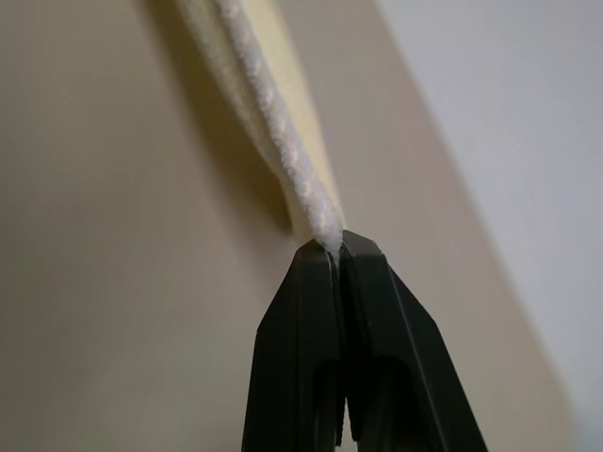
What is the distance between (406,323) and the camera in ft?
0.21

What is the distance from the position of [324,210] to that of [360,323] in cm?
3.2

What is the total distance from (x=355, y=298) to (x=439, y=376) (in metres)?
0.02

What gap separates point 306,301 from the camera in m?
0.07

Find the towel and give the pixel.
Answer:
[274, 123]

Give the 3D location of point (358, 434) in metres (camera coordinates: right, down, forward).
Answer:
(0.011, 0.038, 0.067)

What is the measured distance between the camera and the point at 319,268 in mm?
73

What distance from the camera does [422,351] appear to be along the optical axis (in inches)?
2.40

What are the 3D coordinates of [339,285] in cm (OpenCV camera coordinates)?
(0.9, 1.2, 7.7)

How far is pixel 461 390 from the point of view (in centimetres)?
5.8

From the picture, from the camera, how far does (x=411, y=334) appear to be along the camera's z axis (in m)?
0.06

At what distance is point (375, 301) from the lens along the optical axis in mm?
65

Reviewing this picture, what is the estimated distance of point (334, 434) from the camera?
0.06 meters
